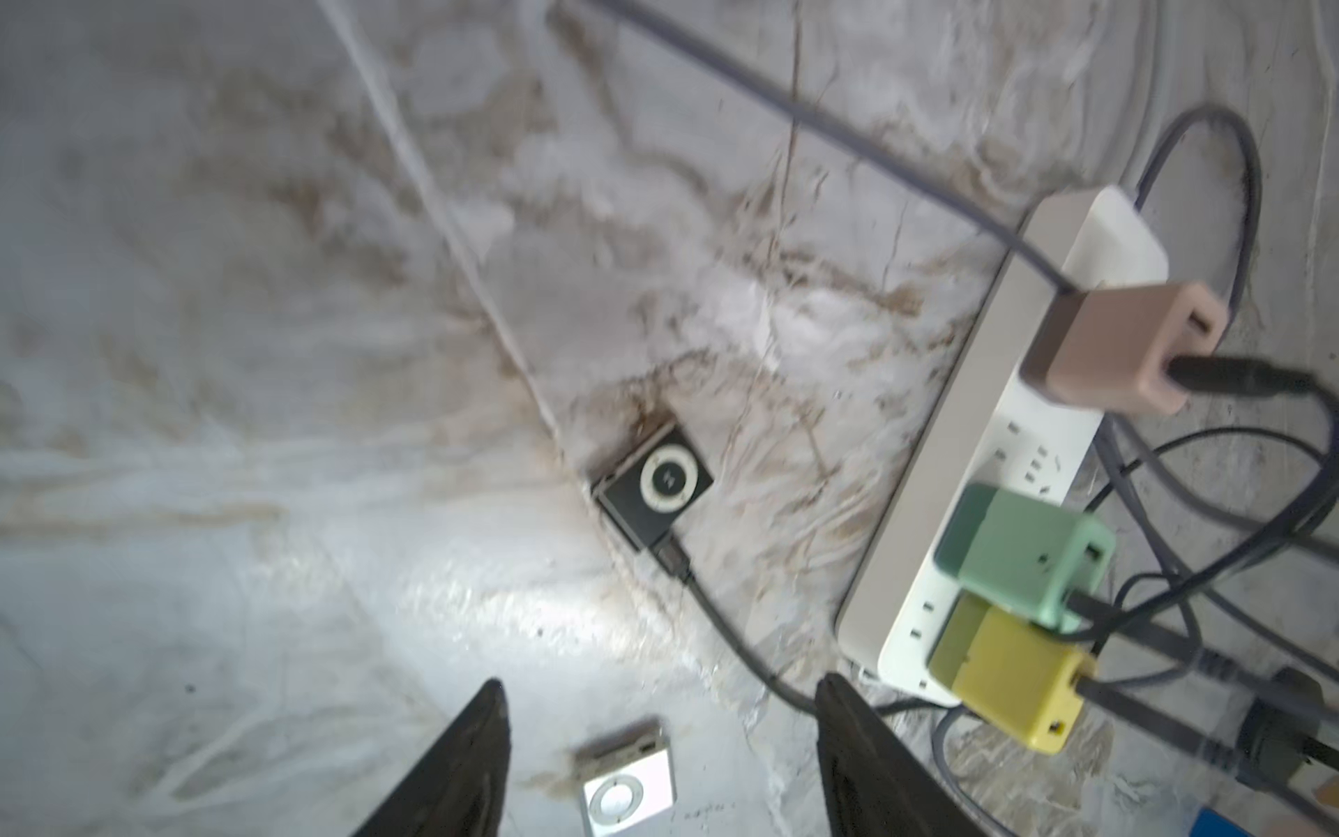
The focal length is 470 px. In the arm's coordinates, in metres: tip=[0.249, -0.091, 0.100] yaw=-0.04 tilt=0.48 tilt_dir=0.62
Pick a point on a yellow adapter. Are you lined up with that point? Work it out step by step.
Yellow adapter: pixel (997, 660)
Spot straight below the gripper: (570, 534)
Error right in the image ≈ 0.174 m
Error up in the image ≈ -0.061 m
Image right, in the arm's axes = (cos(yaw), sin(yaw)) = (cos(-0.04), sin(-0.04)) = (0.999, -0.040)
Image up, in the arm's axes = (-sin(yaw), cos(yaw)) = (0.040, 0.999)
Move = error right × image right + error up × image up = 0.174 × (0.999, -0.040) + (-0.061) × (0.040, 0.999) = (0.171, -0.068) m
New position = tip + move = (0.249, -0.091) + (0.171, -0.068) = (0.420, -0.159) m
Length of the move = √(0.171² + (-0.068)²) = 0.184 m
Lined up (within 0.02 m)? 0.184 ≥ 0.02, so no
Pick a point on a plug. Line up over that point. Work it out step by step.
Plug: pixel (1109, 341)
Spot straight below the gripper: (570, 534)
Error right in the image ≈ 0.201 m
Error up in the image ≈ 0.068 m
Image right, in the arm's axes = (cos(yaw), sin(yaw)) = (cos(-0.04), sin(-0.04)) = (0.999, -0.040)
Image up, in the arm's axes = (-sin(yaw), cos(yaw)) = (0.040, 0.999)
Move = error right × image right + error up × image up = 0.201 × (0.999, -0.040) + 0.068 × (0.040, 0.999) = (0.204, 0.060) m
New position = tip + move = (0.249, -0.091) + (0.204, 0.060) = (0.453, -0.031) m
Length of the move = √(0.204² + 0.060²) = 0.213 m
Lined up already (within 0.02 m)? 0.213 ≥ 0.02, so no
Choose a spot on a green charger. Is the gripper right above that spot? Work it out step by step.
Green charger: pixel (1025, 550)
Spot straight below the gripper: (570, 534)
Error right in the image ≈ 0.171 m
Error up in the image ≈ -0.010 m
Image right, in the arm's axes = (cos(yaw), sin(yaw)) = (cos(-0.04), sin(-0.04)) = (0.999, -0.040)
Image up, in the arm's axes = (-sin(yaw), cos(yaw)) = (0.040, 0.999)
Move = error right × image right + error up × image up = 0.171 × (0.999, -0.040) + (-0.010) × (0.040, 0.999) = (0.170, -0.017) m
New position = tip + move = (0.249, -0.091) + (0.170, -0.017) = (0.419, -0.108) m
Length of the move = √(0.170² + (-0.017)²) = 0.171 m
Lined up (within 0.02 m)? 0.171 ≥ 0.02, so no
